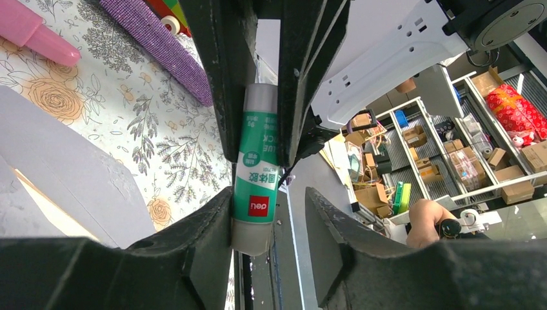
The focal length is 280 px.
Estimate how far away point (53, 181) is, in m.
0.224
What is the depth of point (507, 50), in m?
4.008
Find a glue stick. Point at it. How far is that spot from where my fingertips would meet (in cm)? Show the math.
Where the fingertips would meet: pixel (270, 193), depth ≈ 14.9 cm
Glue stick: pixel (257, 170), depth ≈ 11.9 cm
Ahead = object depth − fingertip depth = 11.9 − 14.9 = -3.0 cm
Right of the fingertips ≈ -0.5 cm
Down from the fingertips ≈ -1.3 cm
Total distance = √(ahead² + right² + down²) = √((-3.0)² + (-0.5)² + (-1.3)²) = 3.3 cm
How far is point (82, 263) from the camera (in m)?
0.033
